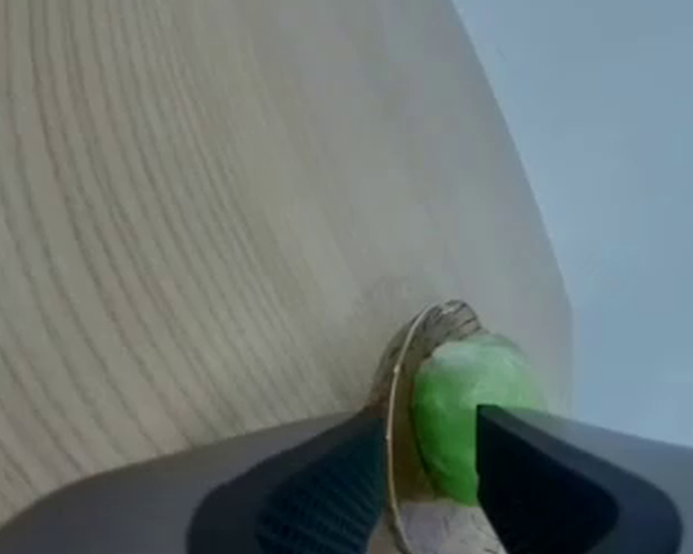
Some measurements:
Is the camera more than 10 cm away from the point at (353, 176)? Yep.
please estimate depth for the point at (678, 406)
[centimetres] 74.6 cm.
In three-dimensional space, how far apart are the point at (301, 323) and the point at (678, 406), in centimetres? 130.8 cm.
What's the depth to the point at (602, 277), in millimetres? 744 mm.
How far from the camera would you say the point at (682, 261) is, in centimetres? 60.0 cm.
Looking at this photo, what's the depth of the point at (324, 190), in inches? 6.7 in.
